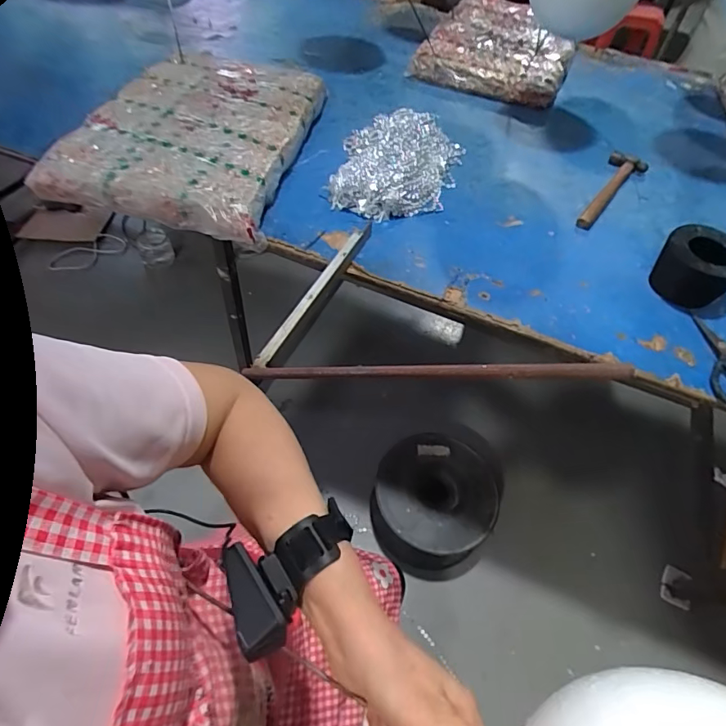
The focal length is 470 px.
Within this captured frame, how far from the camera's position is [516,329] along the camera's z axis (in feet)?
2.25

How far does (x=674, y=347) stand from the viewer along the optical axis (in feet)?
2.25

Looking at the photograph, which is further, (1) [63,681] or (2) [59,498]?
(2) [59,498]

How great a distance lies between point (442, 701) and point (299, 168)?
2.872 feet

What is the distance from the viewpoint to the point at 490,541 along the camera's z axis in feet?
3.95

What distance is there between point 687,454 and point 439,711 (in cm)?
143.4

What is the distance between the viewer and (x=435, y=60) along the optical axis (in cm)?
124.4

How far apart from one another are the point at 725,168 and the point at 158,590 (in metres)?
1.37

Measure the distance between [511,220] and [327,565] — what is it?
745mm

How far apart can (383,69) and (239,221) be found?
0.86 m

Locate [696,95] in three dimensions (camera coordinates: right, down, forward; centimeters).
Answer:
(93.6, -75.2, 131.4)

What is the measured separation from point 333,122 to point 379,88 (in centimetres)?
26.0

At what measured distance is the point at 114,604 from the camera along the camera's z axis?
0.23m

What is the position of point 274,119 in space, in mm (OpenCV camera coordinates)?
(-178, -488, 939)

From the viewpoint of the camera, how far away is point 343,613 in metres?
0.29

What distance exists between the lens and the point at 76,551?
0.23 m

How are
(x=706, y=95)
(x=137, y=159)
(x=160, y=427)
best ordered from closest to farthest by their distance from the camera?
(x=160, y=427), (x=137, y=159), (x=706, y=95)

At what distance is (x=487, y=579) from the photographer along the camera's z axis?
1.15m

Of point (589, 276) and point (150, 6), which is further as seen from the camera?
point (150, 6)

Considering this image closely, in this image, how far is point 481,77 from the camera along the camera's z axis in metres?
1.21

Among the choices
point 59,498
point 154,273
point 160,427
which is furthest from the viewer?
point 154,273

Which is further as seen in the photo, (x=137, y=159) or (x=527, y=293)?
(x=137, y=159)

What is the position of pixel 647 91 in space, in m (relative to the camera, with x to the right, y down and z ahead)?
(0.760, -0.725, 1.251)
